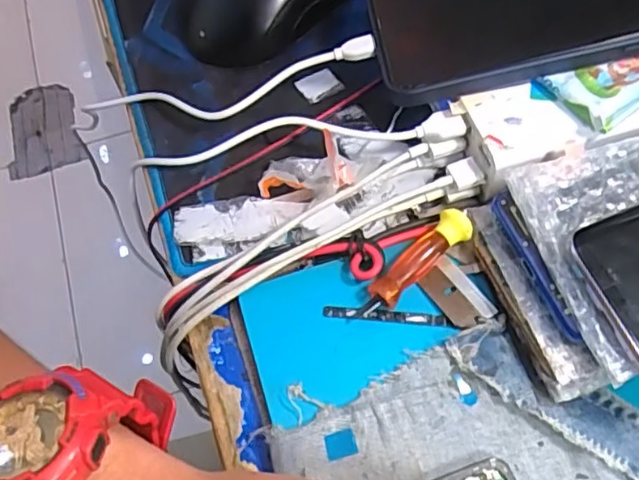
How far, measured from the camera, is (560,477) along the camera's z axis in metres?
0.24

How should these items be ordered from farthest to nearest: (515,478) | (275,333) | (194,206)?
(194,206)
(275,333)
(515,478)

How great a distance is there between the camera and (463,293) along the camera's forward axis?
277 mm

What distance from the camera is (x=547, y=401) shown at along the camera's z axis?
24.8cm

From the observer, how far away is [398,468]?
0.24m

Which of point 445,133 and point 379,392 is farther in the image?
point 445,133

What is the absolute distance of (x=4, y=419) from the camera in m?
0.20

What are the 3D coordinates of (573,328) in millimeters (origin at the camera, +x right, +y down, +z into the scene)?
(99, 35, 241)

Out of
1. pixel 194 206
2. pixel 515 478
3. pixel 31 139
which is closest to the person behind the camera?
pixel 515 478

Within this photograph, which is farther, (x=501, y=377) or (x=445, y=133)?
(x=445, y=133)

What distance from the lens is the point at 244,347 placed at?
28.2 centimetres

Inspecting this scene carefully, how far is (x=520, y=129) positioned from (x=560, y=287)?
8.0 centimetres

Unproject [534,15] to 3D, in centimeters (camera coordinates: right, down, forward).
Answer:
(11.9, -12.4, 34.2)

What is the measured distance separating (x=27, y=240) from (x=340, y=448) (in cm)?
137.6

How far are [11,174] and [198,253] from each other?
1.26 meters

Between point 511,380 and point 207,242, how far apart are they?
15.2cm

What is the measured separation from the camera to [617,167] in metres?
0.26

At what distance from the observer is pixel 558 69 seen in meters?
0.28

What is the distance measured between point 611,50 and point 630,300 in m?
0.12

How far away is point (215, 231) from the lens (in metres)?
0.30

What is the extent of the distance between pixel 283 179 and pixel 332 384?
0.10 metres

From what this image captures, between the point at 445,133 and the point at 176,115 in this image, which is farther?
the point at 176,115

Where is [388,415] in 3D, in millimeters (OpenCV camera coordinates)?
(28, 72, 253)
